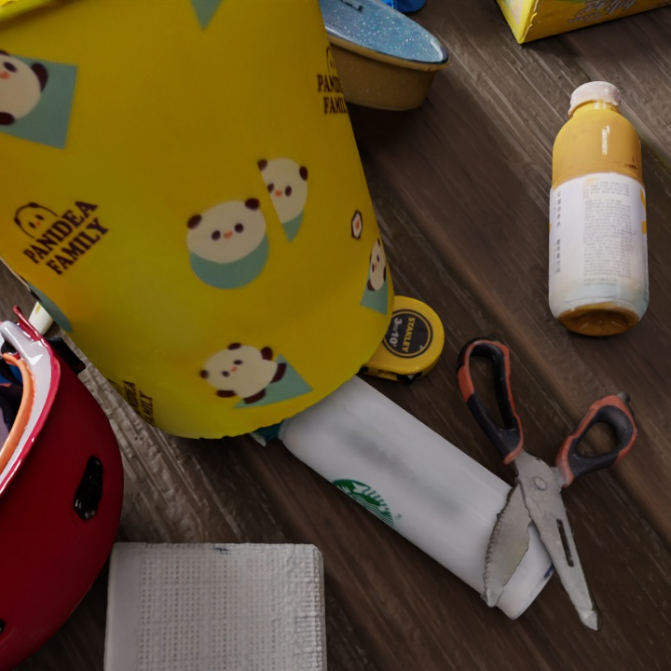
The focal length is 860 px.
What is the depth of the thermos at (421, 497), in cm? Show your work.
Edge pixels: (298, 413), (544, 585)
Real span across the view ≈ 18.9 cm
Apparent span = √((544 - 298)² + (585 - 413)²) = 300 px
Distance = focal length × real span / apparent span = 860 × 18.9 / 300 = 54.2 cm
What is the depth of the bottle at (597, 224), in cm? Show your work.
Edge pixels: (599, 80), (597, 336)
Real span across the view ≈ 18.5 cm
Apparent span = √((599 - 597)² + (336 - 80)²) = 256 px
Distance = focal length × real span / apparent span = 860 × 18.5 / 256 = 62.1 cm
